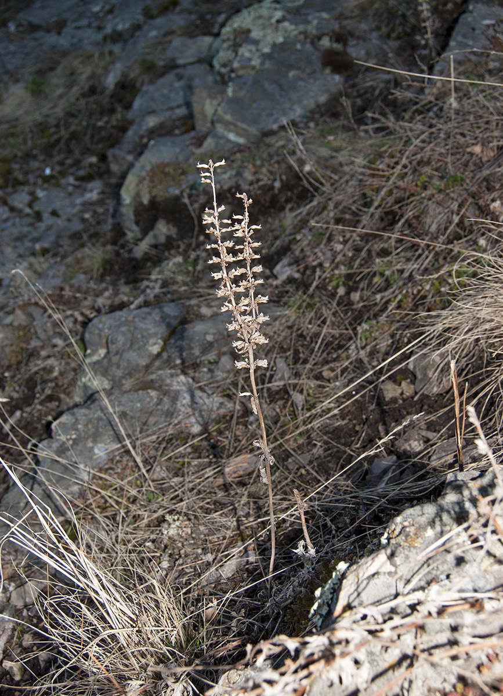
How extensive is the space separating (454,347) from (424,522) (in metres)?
1.19

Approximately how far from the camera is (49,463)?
2.73 metres

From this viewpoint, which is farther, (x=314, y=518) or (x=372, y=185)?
(x=372, y=185)

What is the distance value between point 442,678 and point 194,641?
99 cm

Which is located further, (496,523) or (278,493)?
(278,493)

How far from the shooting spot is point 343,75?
426 centimetres

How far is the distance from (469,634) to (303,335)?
202cm

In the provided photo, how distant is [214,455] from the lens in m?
2.57

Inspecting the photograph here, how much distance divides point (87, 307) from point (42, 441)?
1.35 m

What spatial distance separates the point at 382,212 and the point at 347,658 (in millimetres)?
2730

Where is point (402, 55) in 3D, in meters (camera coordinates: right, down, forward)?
(1.46, -2.83, 4.11)

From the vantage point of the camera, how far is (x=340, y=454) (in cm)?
229

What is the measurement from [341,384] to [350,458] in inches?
18.7

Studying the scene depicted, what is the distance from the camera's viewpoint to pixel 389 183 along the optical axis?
3.01 meters

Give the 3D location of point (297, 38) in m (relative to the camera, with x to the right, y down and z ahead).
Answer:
(0.49, -3.29, 4.51)

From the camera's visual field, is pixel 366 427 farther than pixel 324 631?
Yes

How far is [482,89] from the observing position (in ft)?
10.3

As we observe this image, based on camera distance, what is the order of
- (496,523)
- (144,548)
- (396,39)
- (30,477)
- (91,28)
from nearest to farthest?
(496,523), (144,548), (30,477), (396,39), (91,28)

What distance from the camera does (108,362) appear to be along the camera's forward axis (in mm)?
3145

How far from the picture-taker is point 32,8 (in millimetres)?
7688

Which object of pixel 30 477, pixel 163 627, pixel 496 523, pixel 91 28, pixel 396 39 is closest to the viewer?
pixel 496 523

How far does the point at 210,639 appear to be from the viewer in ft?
5.51

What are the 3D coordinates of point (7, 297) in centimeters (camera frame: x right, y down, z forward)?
(-226, -47, 395)
